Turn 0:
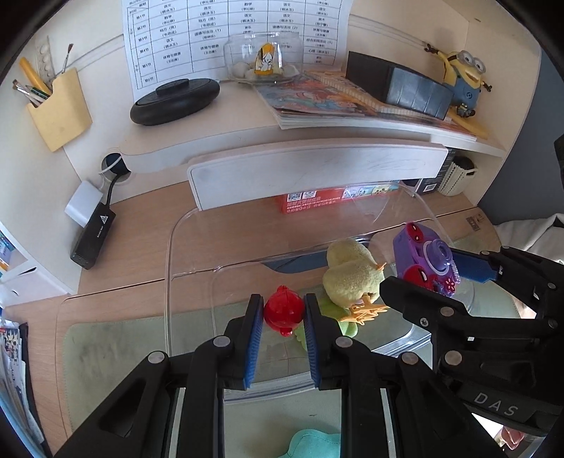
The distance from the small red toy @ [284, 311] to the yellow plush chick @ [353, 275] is 0.10m.
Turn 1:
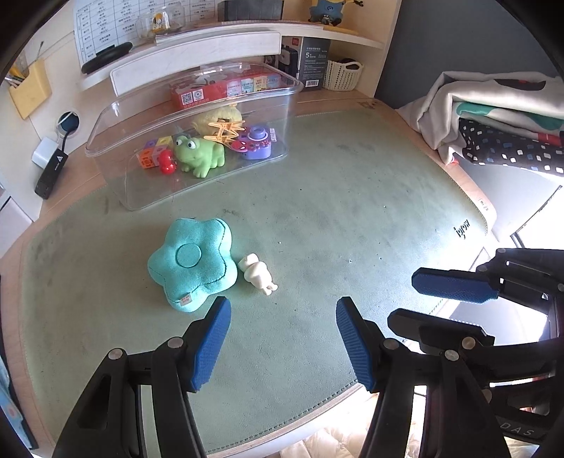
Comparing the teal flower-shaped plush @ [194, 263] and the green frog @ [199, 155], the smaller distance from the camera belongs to the teal flower-shaped plush.
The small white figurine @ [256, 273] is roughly 0.02m across.
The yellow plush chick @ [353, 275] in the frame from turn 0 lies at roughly 0.18m from the camera.
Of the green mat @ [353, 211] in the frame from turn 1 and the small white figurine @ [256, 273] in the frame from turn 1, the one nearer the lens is the small white figurine.
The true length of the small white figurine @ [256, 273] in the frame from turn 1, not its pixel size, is 0.04m.
